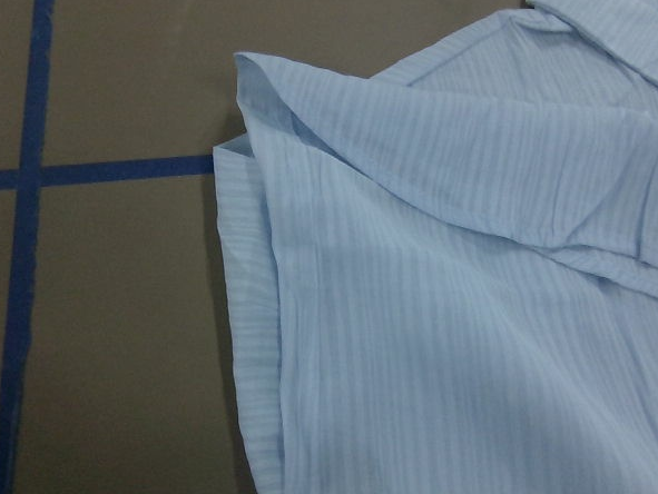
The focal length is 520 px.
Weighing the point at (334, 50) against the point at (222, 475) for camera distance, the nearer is the point at (222, 475).
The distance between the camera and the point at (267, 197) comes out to 21.5 cm.
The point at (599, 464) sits 19.1 cm from the camera.
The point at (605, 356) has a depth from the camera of 21.4 cm.
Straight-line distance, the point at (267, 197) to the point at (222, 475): 10.8 cm.
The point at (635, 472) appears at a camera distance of 19.2 cm.
